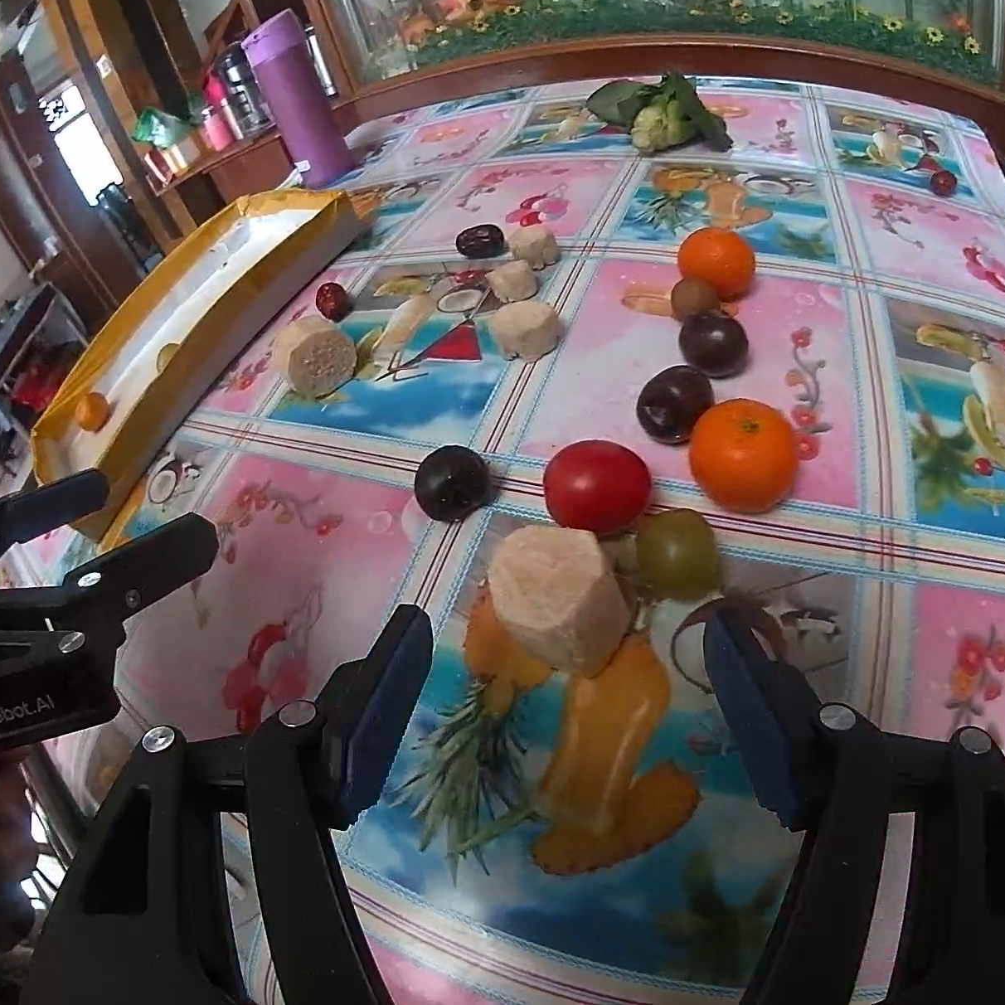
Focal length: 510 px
Determine whether the orange at pixel x=743, y=456 must move left or right to become horizontally centred in the image.

left

If the green round fruit at pixel x=679, y=550 had to go to where the cut cylinder chunk at pixel x=559, y=599 is, what would the move be in the camera's left/right, up/down and forward/back directions?

left: 1.3 inches; down: 0.4 inches; back: 0.6 inches

Is the cut cylinder chunk at pixel x=559, y=599 narrow enough for a 3 inches grip?

yes

Does the green round fruit at pixel x=679, y=550 have a width larger than 2 inches?

no

Given the location of the red tomato at pixel x=596, y=485, what camera-frame translation (left/right, up/down, forward/back) would bring the green round fruit at pixel x=679, y=550 to it?

left: 0.9 inches; up: 0.7 inches; forward: 0.4 inches

